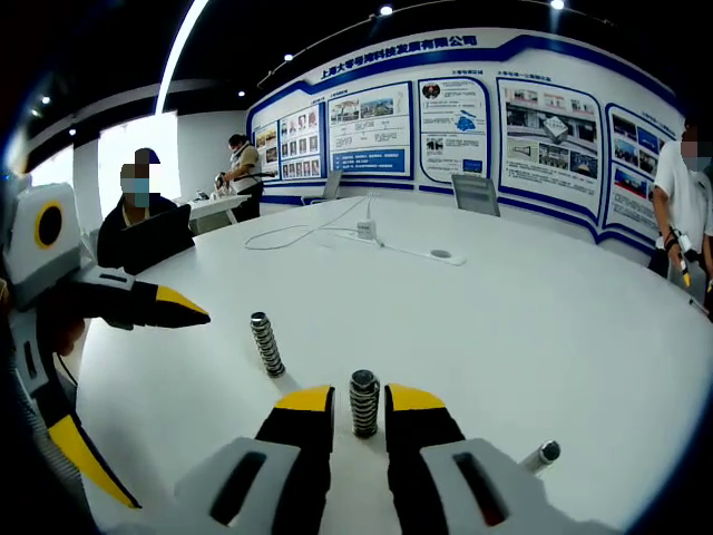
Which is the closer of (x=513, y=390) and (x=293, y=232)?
(x=513, y=390)

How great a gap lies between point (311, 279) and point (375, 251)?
0.491 feet

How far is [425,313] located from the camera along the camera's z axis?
250mm

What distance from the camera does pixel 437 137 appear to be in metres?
1.799

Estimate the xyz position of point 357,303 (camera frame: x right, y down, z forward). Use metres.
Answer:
(-0.005, 0.032, 0.274)

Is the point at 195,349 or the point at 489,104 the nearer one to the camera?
the point at 195,349

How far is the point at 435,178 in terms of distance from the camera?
199.3 centimetres

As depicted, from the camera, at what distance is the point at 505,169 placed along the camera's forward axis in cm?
153.7

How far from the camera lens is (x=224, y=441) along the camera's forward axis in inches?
4.27

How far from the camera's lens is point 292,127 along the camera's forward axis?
289.4 centimetres

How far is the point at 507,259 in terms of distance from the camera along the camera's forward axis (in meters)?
0.400

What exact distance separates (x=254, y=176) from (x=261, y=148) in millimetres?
2098

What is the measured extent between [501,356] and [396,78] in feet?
8.534

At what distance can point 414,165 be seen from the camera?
206.8 centimetres

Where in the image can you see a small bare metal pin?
[543, 453]

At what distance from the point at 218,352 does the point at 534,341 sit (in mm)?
321

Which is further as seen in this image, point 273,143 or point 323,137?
point 273,143

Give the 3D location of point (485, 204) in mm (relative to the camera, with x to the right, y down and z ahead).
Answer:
(803, -462, 1315)
